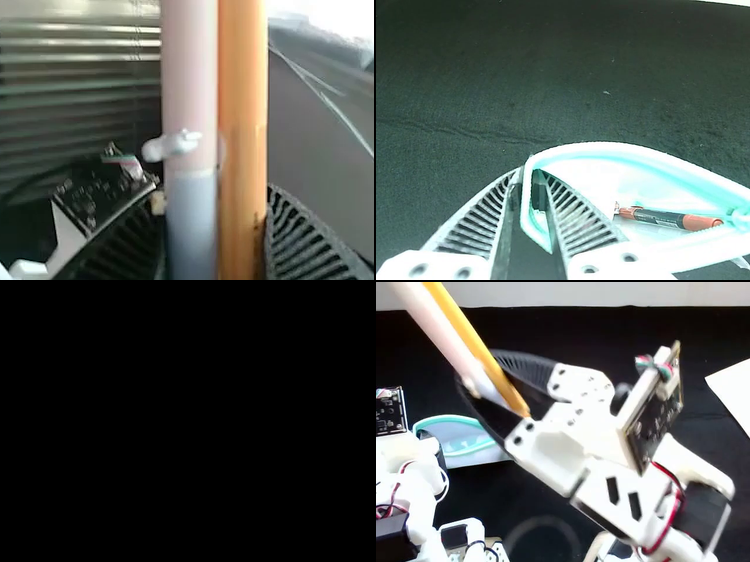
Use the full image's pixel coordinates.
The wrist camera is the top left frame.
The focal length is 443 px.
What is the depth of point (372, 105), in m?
0.57
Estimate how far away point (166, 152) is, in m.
0.10
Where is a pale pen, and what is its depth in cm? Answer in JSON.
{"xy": [187, 28], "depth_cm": 9.4}
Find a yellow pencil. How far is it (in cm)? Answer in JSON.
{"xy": [240, 76], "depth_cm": 10.0}
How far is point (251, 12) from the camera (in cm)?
9.8
